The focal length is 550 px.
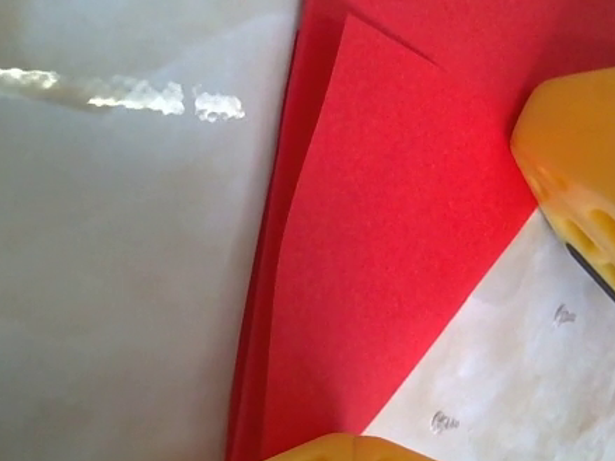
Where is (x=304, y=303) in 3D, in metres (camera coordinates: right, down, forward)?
(0.000, 0.012, 0.091)

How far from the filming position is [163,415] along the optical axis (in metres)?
0.084

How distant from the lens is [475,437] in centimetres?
14.3

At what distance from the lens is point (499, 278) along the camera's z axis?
129 mm

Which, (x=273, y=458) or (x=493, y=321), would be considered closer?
(x=273, y=458)

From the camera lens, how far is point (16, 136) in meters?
0.064

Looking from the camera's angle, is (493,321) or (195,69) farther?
(493,321)

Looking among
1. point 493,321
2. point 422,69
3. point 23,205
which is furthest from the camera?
point 493,321

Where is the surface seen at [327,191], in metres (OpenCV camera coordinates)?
(0.003, -0.006, 0.089)

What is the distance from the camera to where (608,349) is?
0.184m

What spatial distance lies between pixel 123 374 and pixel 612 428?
0.208m

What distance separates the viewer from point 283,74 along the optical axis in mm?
82

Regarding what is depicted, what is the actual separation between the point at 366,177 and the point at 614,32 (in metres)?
0.081

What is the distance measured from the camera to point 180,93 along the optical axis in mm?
73

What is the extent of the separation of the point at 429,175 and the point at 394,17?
0.028 meters

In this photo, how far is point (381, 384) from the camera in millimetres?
108

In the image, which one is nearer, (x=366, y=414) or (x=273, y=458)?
(x=273, y=458)

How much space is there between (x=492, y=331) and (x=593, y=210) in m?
0.049

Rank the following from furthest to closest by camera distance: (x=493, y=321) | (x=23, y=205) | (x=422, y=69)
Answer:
(x=493, y=321)
(x=422, y=69)
(x=23, y=205)

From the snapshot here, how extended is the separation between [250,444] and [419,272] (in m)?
0.045

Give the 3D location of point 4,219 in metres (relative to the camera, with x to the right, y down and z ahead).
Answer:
(-0.034, -0.001, 0.065)

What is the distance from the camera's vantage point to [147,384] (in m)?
0.081

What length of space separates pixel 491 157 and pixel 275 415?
65 millimetres
